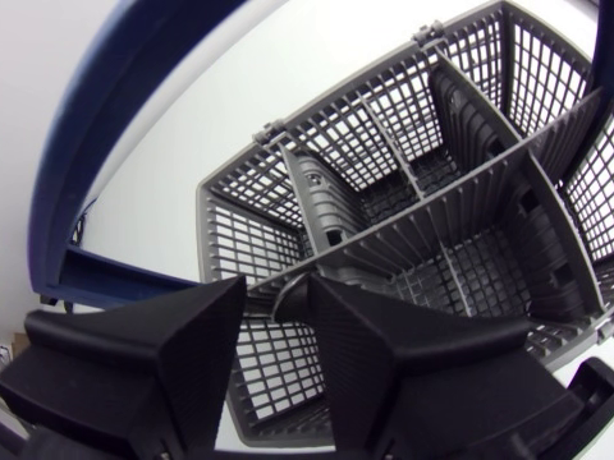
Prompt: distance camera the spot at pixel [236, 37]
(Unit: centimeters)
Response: about 42.7 centimeters

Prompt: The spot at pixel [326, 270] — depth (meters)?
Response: about 0.121 meters

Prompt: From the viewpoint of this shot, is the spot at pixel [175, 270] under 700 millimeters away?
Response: yes

